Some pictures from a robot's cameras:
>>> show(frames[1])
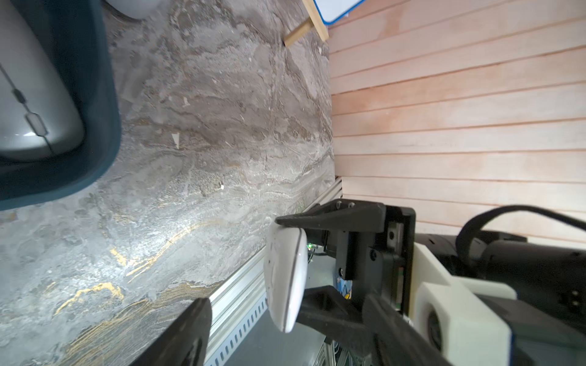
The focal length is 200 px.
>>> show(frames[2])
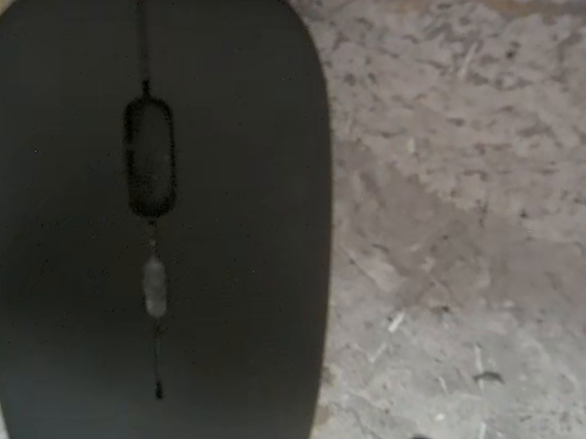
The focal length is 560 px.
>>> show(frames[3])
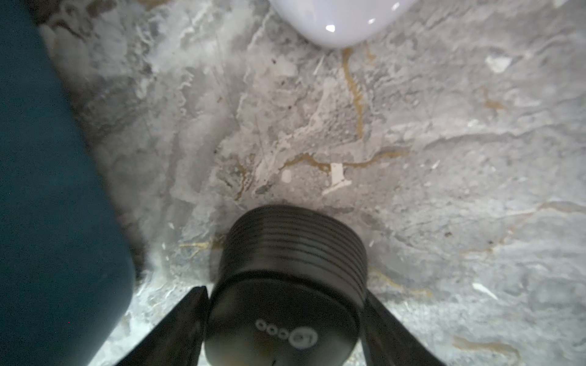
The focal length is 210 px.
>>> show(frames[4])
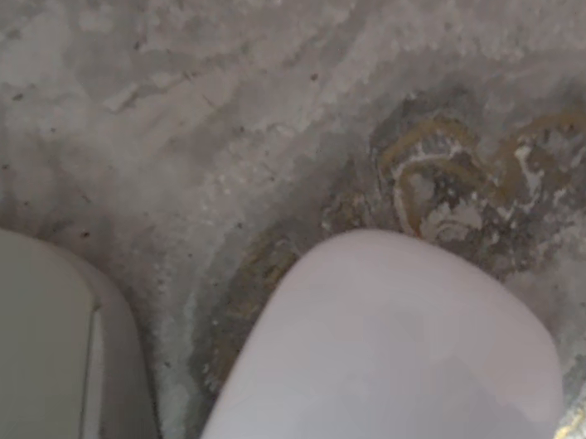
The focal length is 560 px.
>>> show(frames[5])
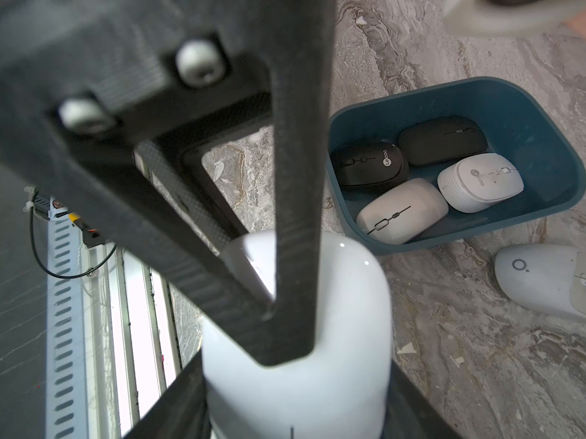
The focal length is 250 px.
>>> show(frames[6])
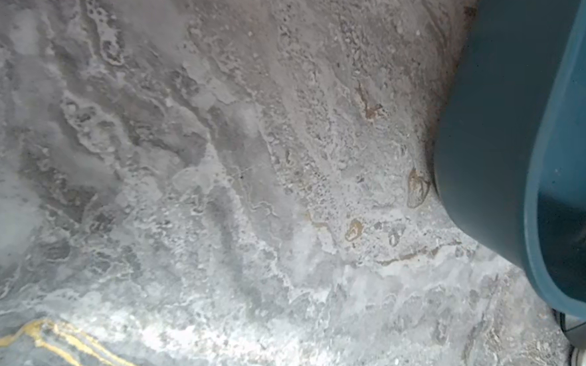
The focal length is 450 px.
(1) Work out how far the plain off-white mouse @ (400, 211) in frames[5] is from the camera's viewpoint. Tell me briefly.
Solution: Around 27.4 cm.
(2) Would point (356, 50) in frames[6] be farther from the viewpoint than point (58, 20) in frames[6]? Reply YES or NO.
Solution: YES.
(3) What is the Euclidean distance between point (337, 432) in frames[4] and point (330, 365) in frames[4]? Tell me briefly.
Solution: Roughly 1.1 cm in a straight line.
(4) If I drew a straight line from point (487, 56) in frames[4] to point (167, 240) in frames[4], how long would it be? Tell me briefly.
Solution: It's about 6.9 cm.
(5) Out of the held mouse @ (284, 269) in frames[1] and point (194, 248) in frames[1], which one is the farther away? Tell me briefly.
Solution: Point (194, 248) in frames[1], by depth.
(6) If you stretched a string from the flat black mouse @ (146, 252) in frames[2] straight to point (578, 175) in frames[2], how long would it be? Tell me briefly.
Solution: About 8.6 cm apart.
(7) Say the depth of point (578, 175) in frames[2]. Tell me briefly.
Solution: That's 12.7 cm.
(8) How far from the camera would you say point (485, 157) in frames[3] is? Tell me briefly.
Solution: It's 7.5 cm away.
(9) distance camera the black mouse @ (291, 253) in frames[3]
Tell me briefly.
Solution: I'd say 6.8 cm.
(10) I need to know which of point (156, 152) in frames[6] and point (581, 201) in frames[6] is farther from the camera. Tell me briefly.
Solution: Point (581, 201) in frames[6] lies farther out.
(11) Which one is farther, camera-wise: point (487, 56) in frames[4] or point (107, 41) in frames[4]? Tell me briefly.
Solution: I think point (107, 41) in frames[4].
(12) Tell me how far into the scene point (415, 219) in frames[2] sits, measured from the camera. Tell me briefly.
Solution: The depth is 12.3 cm.
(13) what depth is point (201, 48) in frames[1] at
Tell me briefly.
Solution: It's about 28.1 cm away.
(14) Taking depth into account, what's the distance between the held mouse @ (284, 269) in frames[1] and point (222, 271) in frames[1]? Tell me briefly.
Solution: Roughly 24.4 cm.
